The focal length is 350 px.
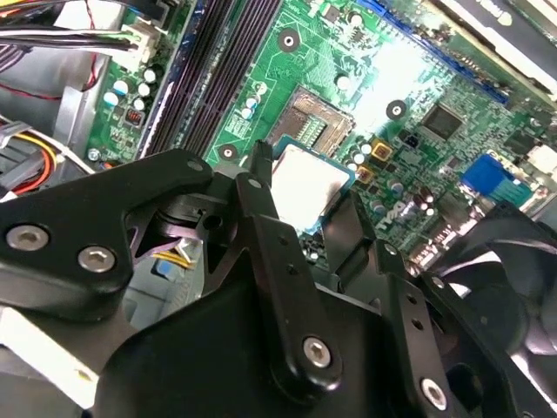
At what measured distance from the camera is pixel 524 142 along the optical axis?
0.681ft

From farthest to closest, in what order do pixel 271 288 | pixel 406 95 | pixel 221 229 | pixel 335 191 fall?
pixel 406 95 > pixel 335 191 > pixel 221 229 > pixel 271 288

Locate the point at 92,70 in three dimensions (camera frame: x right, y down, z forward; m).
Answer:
(-0.107, -0.079, 0.198)

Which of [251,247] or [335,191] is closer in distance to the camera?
[251,247]

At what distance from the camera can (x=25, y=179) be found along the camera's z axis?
0.184 m

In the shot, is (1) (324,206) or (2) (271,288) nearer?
(2) (271,288)

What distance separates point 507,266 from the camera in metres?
0.168

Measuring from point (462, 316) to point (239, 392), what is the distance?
8.0 centimetres

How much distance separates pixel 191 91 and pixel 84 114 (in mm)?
74

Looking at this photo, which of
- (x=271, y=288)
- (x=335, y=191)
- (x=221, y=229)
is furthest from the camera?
(x=335, y=191)

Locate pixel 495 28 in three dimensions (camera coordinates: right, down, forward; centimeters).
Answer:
(7.6, -6.2, 11.9)

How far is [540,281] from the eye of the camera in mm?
154

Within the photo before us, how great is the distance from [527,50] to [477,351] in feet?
0.348

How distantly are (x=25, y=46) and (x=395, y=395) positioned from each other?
188 millimetres

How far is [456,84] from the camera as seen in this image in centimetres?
19.7

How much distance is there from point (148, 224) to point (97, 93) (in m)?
0.149

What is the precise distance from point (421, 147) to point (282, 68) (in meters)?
0.100

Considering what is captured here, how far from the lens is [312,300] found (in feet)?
0.249

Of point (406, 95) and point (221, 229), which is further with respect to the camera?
point (406, 95)

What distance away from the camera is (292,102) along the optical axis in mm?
201

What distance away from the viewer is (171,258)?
0.787 feet

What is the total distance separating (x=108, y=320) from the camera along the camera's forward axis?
0.067 m

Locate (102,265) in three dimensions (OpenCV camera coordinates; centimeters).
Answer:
(-3.3, 1.1, 6.5)
